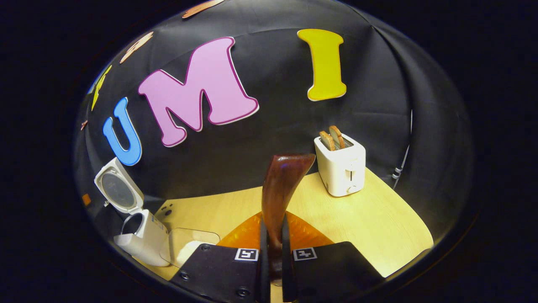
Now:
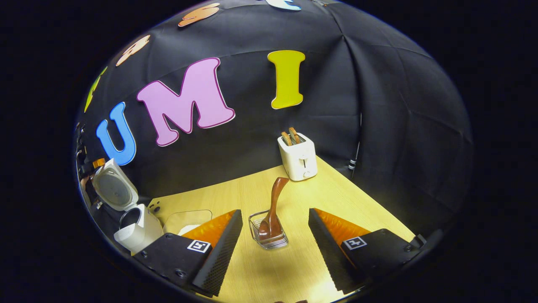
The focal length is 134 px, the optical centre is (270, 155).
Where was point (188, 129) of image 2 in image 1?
[197, 126]
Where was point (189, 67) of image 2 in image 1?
[196, 50]
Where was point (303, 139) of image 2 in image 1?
[350, 143]
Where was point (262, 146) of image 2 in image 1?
[293, 148]
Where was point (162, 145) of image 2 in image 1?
[169, 145]
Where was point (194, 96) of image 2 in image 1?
[203, 84]
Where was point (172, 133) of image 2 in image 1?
[179, 131]
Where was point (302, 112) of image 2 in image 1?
[345, 107]
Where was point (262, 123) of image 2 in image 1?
[295, 118]
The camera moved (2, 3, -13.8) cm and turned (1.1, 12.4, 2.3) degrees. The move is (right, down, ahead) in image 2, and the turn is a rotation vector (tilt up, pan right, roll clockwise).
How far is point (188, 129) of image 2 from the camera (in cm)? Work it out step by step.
In image 1: (197, 126)
Lens distortion: too large to triangulate
Estimated depth ≈ 44.3 cm
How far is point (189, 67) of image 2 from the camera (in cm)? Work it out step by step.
In image 1: (196, 50)
Lens distortion: too large to triangulate
Estimated depth ≈ 31.6 cm
